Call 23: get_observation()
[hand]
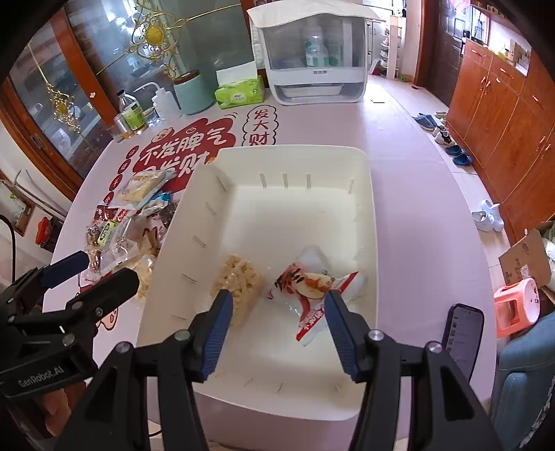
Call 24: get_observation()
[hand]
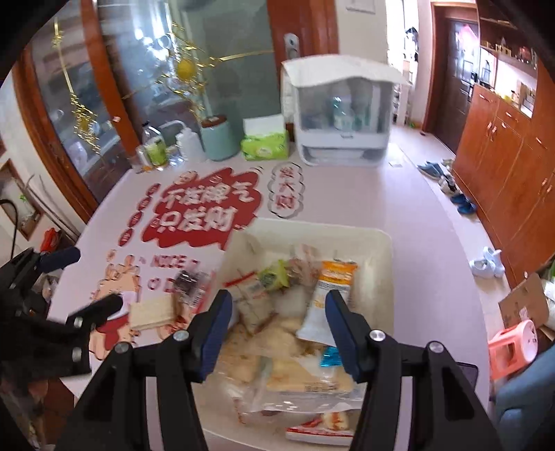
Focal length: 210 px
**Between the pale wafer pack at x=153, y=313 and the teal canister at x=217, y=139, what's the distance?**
51.1 cm

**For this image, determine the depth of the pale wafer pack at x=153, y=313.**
32.6 cm

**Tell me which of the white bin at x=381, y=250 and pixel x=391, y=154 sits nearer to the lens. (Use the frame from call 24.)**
The white bin at x=381, y=250

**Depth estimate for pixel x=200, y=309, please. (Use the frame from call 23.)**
27.4 cm

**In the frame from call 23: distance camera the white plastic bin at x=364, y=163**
25.0 cm

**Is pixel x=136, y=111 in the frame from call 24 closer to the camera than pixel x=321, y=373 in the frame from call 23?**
No

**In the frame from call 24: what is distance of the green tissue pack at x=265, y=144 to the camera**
56.4 cm

